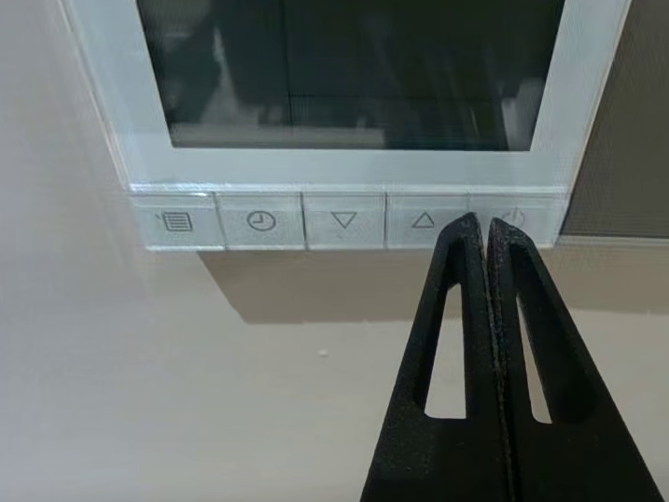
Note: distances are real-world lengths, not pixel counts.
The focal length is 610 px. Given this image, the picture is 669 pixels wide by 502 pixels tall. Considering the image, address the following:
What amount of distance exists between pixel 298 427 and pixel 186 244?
0.105m

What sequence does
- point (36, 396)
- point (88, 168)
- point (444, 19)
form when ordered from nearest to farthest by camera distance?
point (444, 19) → point (88, 168) → point (36, 396)

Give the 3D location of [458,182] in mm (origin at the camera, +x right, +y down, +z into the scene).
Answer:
(24, -13, 116)

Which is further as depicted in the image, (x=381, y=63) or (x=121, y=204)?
(x=121, y=204)

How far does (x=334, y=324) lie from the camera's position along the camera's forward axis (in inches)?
6.84

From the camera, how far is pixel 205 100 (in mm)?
107

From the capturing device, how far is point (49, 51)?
0.121 meters

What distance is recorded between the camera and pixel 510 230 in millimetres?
119

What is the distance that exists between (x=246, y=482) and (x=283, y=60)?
0.183 m

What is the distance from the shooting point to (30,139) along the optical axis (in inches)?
5.30

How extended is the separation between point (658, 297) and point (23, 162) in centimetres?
16.3

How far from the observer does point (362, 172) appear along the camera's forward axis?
4.56 inches

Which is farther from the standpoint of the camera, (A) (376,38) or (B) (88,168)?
(B) (88,168)

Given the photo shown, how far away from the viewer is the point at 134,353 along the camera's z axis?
183 mm

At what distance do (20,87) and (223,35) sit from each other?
0.165 feet

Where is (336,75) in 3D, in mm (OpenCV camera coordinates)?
(1, -29, 103)

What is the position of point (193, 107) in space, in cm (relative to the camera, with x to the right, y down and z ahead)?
(-2.3, -2.4, 10.8)

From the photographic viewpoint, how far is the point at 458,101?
4.12 inches

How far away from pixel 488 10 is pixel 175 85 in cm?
5.2

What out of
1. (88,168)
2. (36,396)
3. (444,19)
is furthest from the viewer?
(36,396)

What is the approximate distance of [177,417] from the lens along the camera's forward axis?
0.678 feet

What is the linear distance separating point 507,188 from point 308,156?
39mm
